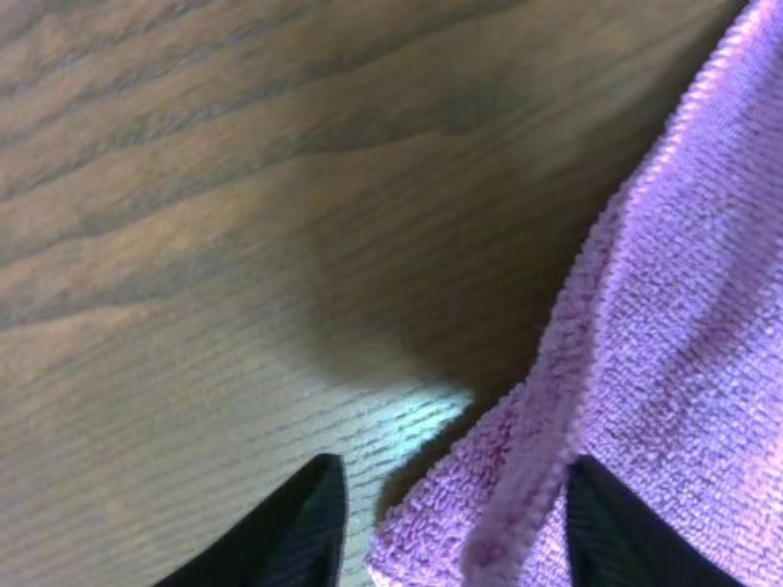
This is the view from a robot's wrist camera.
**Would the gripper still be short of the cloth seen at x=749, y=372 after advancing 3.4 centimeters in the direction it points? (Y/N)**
N.

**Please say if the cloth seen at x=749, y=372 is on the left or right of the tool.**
right

